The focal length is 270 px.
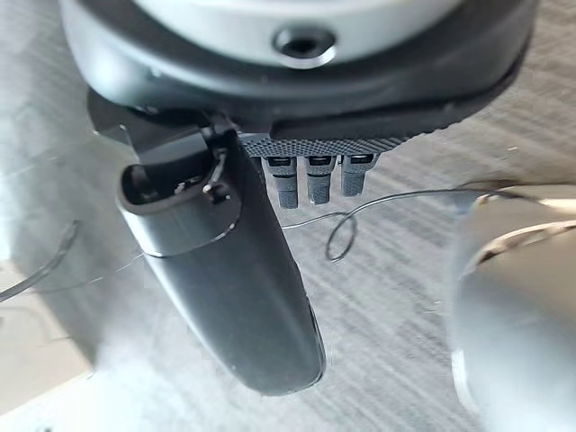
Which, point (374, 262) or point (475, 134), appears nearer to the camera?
point (475, 134)

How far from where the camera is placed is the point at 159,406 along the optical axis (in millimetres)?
1233

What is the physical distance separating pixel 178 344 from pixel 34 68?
145.2cm

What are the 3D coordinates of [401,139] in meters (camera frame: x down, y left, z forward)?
(-0.024, -0.032, 0.077)

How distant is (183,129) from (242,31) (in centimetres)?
2.4

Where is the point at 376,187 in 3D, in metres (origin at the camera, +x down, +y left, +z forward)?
(-0.081, -0.194, 0.595)

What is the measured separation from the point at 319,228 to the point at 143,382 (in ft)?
3.97

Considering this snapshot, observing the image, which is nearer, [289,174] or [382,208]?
[289,174]

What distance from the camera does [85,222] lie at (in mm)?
1277

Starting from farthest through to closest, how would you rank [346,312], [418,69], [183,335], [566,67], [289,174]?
[183,335] → [346,312] → [566,67] → [289,174] → [418,69]

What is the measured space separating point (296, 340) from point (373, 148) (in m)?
0.06

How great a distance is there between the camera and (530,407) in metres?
0.13

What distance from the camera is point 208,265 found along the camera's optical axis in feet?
0.21

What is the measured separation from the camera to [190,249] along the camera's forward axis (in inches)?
2.37

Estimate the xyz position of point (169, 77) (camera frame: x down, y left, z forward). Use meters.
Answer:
(-0.026, 0.021, 0.048)

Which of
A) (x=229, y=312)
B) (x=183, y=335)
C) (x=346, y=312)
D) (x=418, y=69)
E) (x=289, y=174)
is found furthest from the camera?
(x=183, y=335)

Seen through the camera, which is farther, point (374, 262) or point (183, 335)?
point (183, 335)

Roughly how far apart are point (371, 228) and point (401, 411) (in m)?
0.44

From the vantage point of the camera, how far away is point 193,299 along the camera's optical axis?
2.62 inches

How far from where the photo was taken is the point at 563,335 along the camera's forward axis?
0.14m

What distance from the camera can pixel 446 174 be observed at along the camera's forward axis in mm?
534

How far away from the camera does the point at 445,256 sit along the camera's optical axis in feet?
1.82

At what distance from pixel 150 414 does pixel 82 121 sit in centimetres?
136.3
